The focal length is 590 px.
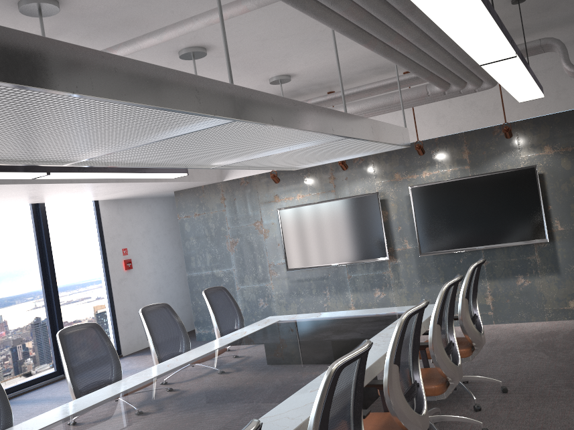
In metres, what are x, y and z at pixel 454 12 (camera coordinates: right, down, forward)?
(0.68, -0.83, 2.41)

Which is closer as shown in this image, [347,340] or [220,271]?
[347,340]

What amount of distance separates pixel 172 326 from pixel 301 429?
2853mm

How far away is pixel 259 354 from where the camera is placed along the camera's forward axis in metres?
4.55

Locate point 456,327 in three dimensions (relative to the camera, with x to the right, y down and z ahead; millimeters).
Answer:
(2253, 1496, 7868)

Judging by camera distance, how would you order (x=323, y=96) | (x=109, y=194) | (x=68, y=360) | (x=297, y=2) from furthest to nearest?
(x=109, y=194), (x=323, y=96), (x=68, y=360), (x=297, y=2)

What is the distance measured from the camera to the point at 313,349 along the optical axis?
4434mm

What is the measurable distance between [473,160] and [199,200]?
14.5 feet

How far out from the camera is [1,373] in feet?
25.7

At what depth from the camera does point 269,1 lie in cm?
378

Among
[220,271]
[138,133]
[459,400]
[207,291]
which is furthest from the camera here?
[220,271]

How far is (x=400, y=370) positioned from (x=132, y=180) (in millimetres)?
5223

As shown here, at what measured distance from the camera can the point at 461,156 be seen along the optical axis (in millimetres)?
7750

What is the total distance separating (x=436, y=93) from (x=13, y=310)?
20.3 ft

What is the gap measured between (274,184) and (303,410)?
624 centimetres

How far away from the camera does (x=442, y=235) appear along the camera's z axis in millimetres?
7809

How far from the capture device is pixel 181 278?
36.7ft

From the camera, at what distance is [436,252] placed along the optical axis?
7.85 meters

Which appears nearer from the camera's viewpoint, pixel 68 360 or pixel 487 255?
pixel 68 360

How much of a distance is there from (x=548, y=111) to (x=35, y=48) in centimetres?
662

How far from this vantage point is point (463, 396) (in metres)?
5.11

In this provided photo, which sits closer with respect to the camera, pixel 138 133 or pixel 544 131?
pixel 138 133

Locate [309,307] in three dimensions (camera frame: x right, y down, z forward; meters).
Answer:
(0.34, 1.39, 8.92)
